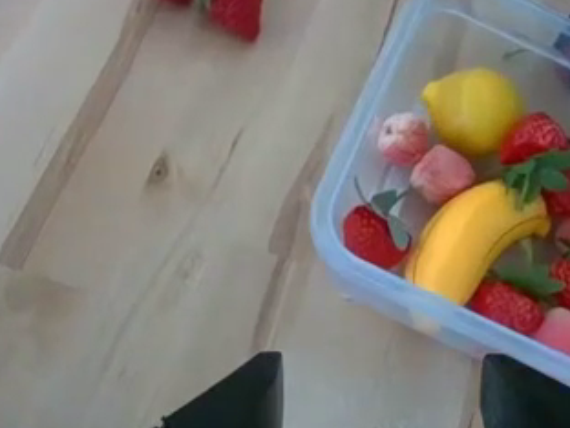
Measure the width of the lemon at (472, 108) from the image.
a. 4 in
b. 2 in
Answer: b.
Compute the norm of the vector from the yellow banana at (472, 242) to the lemon at (472, 108).
a. 3 in
b. 4 in
Answer: a.
depth from camera for the lemon at (472, 108)
a. 11 in
b. 1 in
c. 6 in
d. 3 in
Answer: a.
What's the camera depth reading for the yellow banana at (472, 242)?
a. 11 in
b. 47 in
c. 5 in
d. 22 in
Answer: a.
